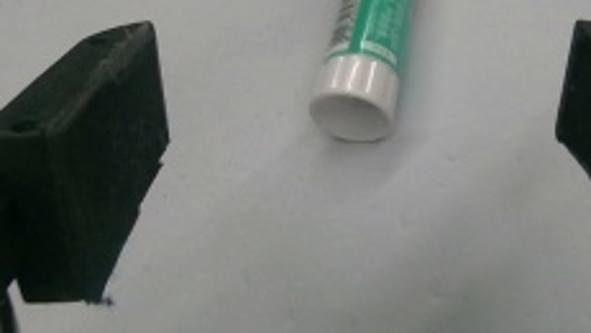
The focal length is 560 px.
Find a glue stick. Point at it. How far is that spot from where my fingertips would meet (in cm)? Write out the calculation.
Where the fingertips would meet: pixel (360, 69), depth ≈ 10.8 cm
Glue stick: pixel (356, 96), depth ≈ 15.7 cm
Forward = object depth - fingertip depth = 15.7 - 10.8 = 4.9 cm
Right of the fingertips ≈ 0.1 cm
Down from the fingertips ≈ 0.5 cm
Total distance = sqrt(forward^2 + right^2 + down^2) = sqrt(4.9^2 + 0.1^2 + 0.5^2) = 4.9 cm
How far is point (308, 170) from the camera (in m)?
0.173
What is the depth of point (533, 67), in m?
0.176
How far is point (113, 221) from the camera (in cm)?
8.4
